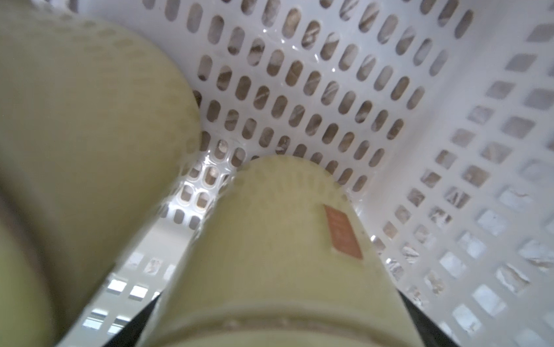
how much behind the spot at pixel 181,341 is the spot at pixel 250,108
(Unit: inches) Digits only. 2.4
I want to know how far the spot at pixel 225,98 is from the camera. (Unit: inches) Digits only. 4.1
How do the spot at pixel 500,314 and the spot at pixel 404,219 compare, which is closer to the camera? spot at pixel 500,314
